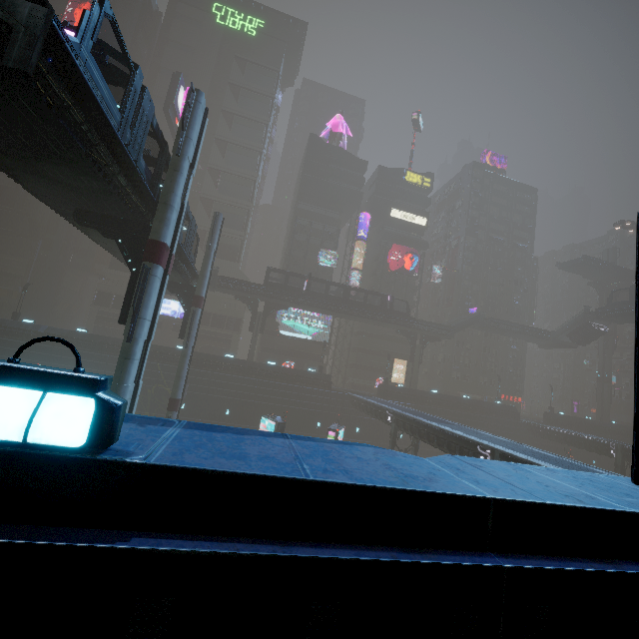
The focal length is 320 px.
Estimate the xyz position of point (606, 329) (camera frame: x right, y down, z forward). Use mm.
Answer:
(44641, 1630, 49688)

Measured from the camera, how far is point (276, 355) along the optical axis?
53625mm

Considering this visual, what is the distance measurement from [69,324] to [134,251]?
190ft

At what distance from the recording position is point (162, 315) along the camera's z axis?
5406cm

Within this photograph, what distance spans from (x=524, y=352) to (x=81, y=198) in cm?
7500

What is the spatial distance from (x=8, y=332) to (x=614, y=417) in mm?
113110

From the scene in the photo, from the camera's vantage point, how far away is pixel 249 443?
2.56 m

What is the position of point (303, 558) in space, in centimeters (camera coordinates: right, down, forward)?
(-9, 134, 180)

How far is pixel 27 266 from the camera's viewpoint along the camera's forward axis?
50.1m

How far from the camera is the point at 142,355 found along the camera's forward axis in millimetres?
15180

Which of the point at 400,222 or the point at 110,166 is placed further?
the point at 400,222

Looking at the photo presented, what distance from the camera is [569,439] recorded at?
4419 centimetres

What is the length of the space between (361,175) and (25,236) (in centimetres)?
5732

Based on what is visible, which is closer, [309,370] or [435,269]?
[309,370]

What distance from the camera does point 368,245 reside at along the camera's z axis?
6775 cm

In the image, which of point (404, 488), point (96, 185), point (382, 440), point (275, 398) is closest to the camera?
point (404, 488)

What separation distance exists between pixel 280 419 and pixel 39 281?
158ft

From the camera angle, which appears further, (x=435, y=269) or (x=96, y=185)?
(x=435, y=269)

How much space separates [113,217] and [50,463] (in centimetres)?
1668

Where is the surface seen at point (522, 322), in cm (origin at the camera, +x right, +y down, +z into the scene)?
(4233, 73, 6656)

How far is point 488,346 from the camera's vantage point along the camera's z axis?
6234 cm

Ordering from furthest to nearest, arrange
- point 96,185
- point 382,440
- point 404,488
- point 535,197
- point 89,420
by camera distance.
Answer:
point 535,197
point 382,440
point 96,185
point 404,488
point 89,420

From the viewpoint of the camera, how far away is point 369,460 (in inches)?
106
